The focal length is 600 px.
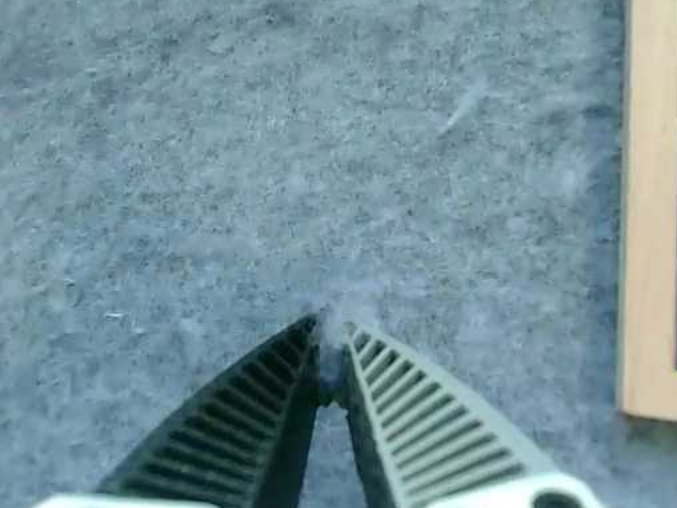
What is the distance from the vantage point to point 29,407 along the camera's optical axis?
0.533 ft

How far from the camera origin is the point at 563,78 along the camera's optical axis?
0.452 ft

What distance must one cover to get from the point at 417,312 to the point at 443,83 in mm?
56

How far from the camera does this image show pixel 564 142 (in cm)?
13.5

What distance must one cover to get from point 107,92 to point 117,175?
2.6 cm

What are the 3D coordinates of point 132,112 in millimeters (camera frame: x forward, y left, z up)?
(170, 57, 39)

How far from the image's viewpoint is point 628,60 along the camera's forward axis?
0.13 metres

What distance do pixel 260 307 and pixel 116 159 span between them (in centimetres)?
6.1

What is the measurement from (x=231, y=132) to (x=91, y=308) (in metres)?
0.06

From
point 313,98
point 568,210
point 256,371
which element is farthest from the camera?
point 313,98

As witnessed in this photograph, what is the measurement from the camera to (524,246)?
13.4cm

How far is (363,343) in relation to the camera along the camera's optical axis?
12.0 centimetres

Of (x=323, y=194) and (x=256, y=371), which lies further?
(x=323, y=194)

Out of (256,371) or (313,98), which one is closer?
(256,371)

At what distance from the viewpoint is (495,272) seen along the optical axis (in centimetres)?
13.5

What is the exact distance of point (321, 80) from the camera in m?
0.15

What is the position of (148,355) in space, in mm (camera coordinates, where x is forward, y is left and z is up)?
(155, 48, -26)

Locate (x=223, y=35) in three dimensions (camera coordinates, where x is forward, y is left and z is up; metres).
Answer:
(0.166, 0.032, 0.060)

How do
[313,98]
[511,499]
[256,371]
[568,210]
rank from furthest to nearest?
[313,98] > [568,210] > [256,371] > [511,499]

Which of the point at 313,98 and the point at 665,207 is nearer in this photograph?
the point at 665,207

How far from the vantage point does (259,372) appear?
109mm

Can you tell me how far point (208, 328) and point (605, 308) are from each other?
0.09 metres

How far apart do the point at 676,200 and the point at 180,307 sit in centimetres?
11.7
